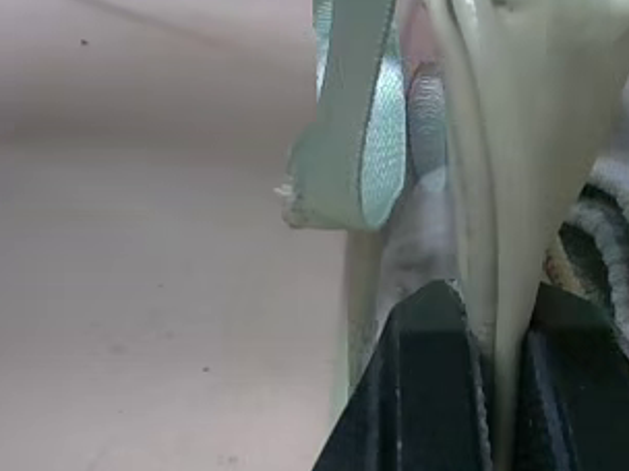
Which has the larger depth value, point 174,11 or point 443,1? Answer in JSON. Answer: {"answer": "point 174,11"}
Is the camera closer to point 267,273 than to point 559,93? Answer in JSON. Answer: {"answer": false}
Could you estimate how far point 56,331 is from the camera, in cm? Answer in JSON. Answer: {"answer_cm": 22.4}
How far does the camera sit from point 156,273, in cm? Answer in JSON. Answer: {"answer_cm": 23.7}
How far is point 160,341 from me, looking through this camera, in cm? Answer in JSON. Answer: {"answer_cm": 22.1}
Distance of point 443,1 relative to point 174,11, in cm? Answer in JSON. Answer: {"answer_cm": 28.1}
If I drew a straight line from point 156,273 to point 267,273, how long would it be, in cm? Answer in JSON. Answer: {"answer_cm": 3.1}
